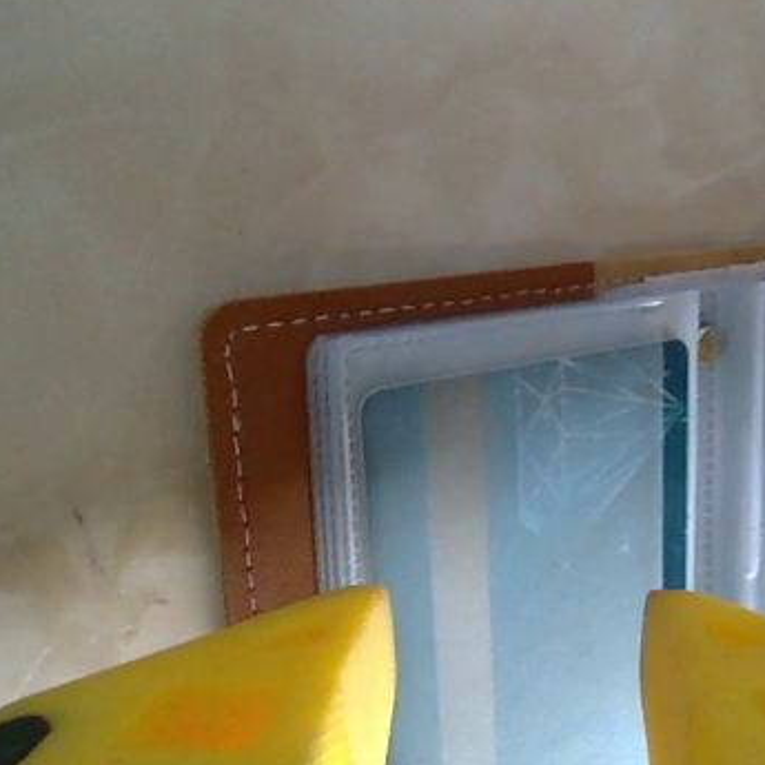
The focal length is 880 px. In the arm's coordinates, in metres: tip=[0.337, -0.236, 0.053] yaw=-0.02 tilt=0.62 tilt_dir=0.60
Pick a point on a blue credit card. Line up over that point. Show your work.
Blue credit card: at (528, 488)
Spot straight below the gripper: (415, 548)
Offset right in the picture ≈ 0.017 m
Offset up in the picture ≈ 0.005 m
Picture right, in the arm's axes = (cos(yaw), sin(yaw)) = (cos(-0.02), sin(-0.02)) = (1.000, -0.020)
Picture up, in the arm's axes = (-sin(yaw), cos(yaw)) = (0.020, 1.000)
Move = offset right × picture right + offset up × picture up = 0.017 × (1.000, -0.020) + 0.005 × (0.020, 1.000) = (0.017, 0.005) m
New position = tip + move = (0.337, -0.236) + (0.017, 0.005) = (0.354, -0.231) m
Length of the move = √(0.017² + 0.005²) = 0.018 m
Lined up to begin with (within 0.02 m)? 0.018 < 0.02, so yes
